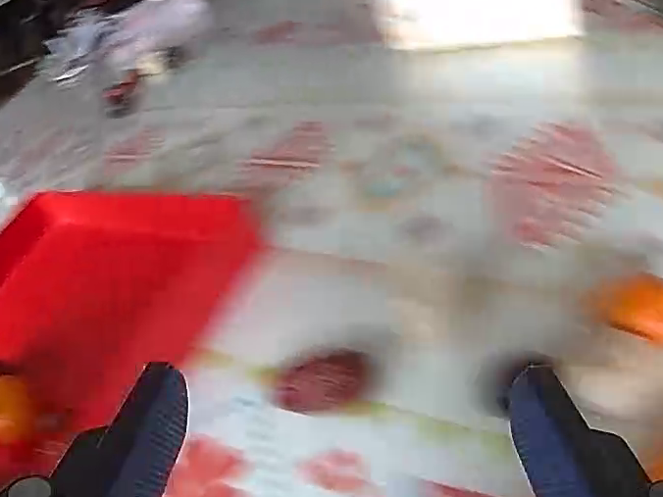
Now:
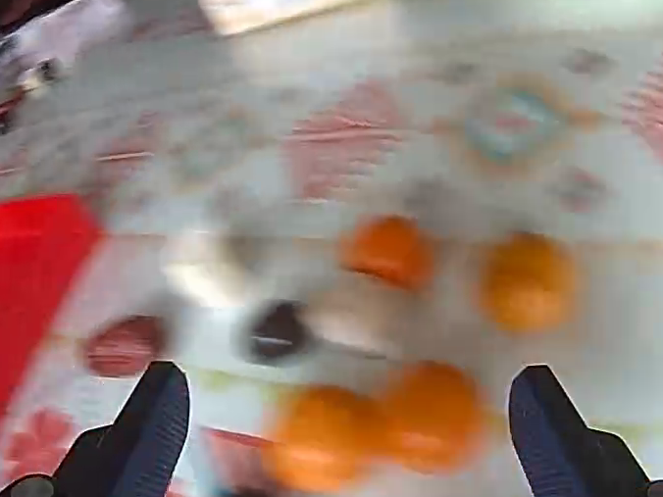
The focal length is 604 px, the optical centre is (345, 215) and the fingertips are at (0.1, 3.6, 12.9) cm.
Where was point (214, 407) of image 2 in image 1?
[441, 460]
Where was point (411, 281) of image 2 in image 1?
out of view
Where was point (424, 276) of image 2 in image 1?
out of view
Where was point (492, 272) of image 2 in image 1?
out of view
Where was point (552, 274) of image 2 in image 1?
out of view
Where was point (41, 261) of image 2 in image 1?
[191, 266]
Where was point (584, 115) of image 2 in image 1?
out of view
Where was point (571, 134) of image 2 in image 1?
out of view
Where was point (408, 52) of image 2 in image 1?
[607, 102]
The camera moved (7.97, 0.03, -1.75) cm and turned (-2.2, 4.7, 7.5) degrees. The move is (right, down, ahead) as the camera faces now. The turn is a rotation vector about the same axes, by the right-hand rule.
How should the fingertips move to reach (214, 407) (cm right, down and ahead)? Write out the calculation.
Same point in image 1: (441, 460)
Lens distortion: large, but it mostly cancels out here
Corrected for the turn = (441, 460) rotated by (2.2, -4.7, -7.5) degrees = (419, 420)
Parallax in x = 419 - 214 = 205 px
Pixels from centre = 419 - 345 = 74 px
Depth = (focal length × move right - pixels from centre × move ahead) / parallax = (604 × 7.97 - 74 × (-1.75)) / 205 = (4813.88 - (-129.5)) / 205 = 4943.38 / 205 = 24.1 cm
Right of the camera ≈ -5.5 cm
Down from the camera ≈ 8.1 cm
Offset = (right, down, depth) - fingertips = (-5.5, 8.1, 24.1) - (0.1, 3.6, 12.9) = (-5.6, 4.5, 11.2) cm
Would closing now pinch that exact spot? no
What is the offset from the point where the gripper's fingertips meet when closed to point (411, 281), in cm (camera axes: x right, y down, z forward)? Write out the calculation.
Same point in image 1: out of view, so can't triangulate
Depth by eye ≈ 21.5 cm
Right of the camera = (x - centre x) × depth / focal length = (411 - 345) × 21.5 / 604 = 2.3 cm
Down from the camera = (y - centre y) × depth / focal length = (281 - 215) × 21.5 / 604 = 2.3 cm
Offset = (right, down, depth) - fingertips = (2.3, 2.3, 21.5) - (0.1, 3.6, 12.9) = (2.2, -1.3, 8.6) cm
Would closing now pinch that exact spot? no
